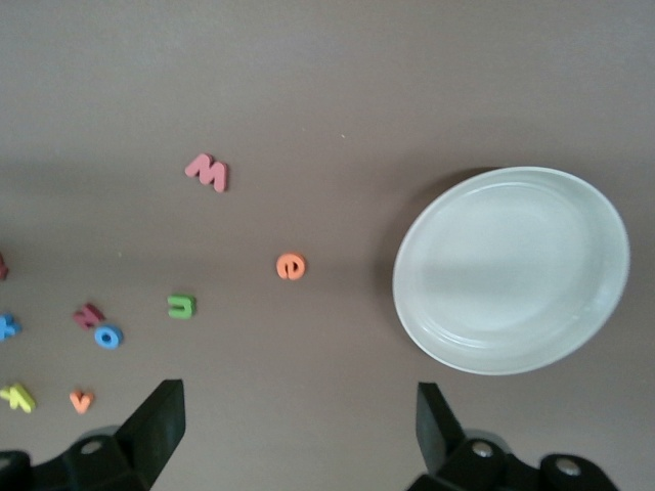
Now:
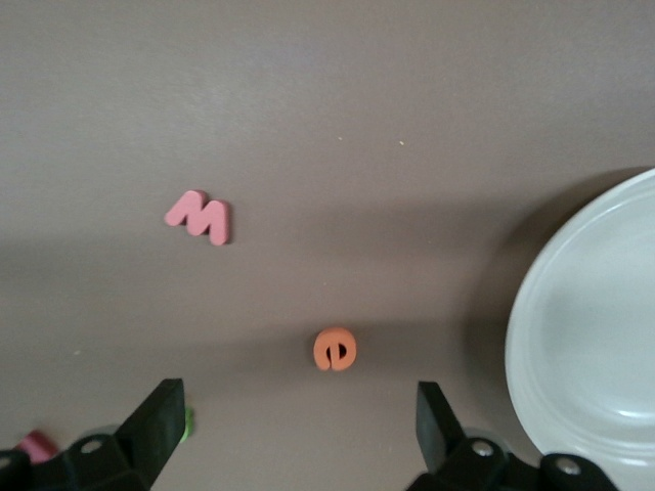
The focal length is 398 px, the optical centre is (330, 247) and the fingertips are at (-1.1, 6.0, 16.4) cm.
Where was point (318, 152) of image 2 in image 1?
[289, 137]
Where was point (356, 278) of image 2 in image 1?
[307, 221]
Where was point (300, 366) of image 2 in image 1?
[267, 274]
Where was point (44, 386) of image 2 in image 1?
[95, 274]
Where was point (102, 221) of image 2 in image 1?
[141, 168]
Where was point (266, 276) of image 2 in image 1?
[249, 215]
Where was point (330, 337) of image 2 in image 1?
[288, 258]
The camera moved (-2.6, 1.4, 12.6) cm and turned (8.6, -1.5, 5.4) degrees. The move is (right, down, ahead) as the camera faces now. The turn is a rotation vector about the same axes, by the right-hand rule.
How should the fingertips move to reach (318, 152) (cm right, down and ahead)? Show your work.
Same point in image 1: (289, 137)
Lens distortion: small
With the camera's turn undone = (289, 137) rotated by (-8.6, 1.5, -5.4) degrees = (293, 203)
Disparity in y = 203 - 152 = 51 px
Pixels from centre = 203 - 247 = -44 px
Depth = (focal length * move down - pixels from centre * move ahead) / disparity = (398 * 1.4 - (-44) * 12.6) / 51 = (557.2 - (-554.4)) / 51 = 1111.6 / 51 = 21.8 cm
Right of the camera = (x - centre x) * depth / focal length = (318 - 330) * 21.8 / 398 = -0.7 cm
Down from the camera = (y - centre y) * depth / focal length = (152 - 247) * 21.8 / 398 = -5.2 cm
From the fingertips = (right, down, depth) - fingertips = (-0.7, -5.2, 21.8) - (-1.1, 6.0, 16.4) = (0.4, -11.2, 5.4) cm
Between the fingers? no
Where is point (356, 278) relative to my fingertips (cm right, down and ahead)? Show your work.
Same point in image 1: (307, 221)
Lens distortion: small
With the camera's turn undone = (307, 221) rotated by (-8.6, 1.5, -5.4) degrees = (318, 283)
Disparity in x = 318 - 356 = -38 px
Pixels from centre = 318 - 330 = -12 px
Depth = (focal length * move right - pixels from centre * move ahead) / disparity = (398 * (-2.6) - (-12) * 12.6) / (-38) = (-1034.8 - (-151.2)) / (-38) = -883.6 / (-38) = 23.3 cm
Right of the camera = (x - centre x) * depth / focal length = (356 - 330) * 23.3 / 398 = 1.5 cm
Down from the camera = (y - centre y) * depth / focal length = (278 - 247) * 23.3 / 398 = 1.8 cm
From the fingertips = (right, down, depth) - fingertips = (1.5, 1.8, 23.3) - (-1.1, 6.0, 16.4) = (2.6, -4.2, 6.9) cm
Between the fingers? no
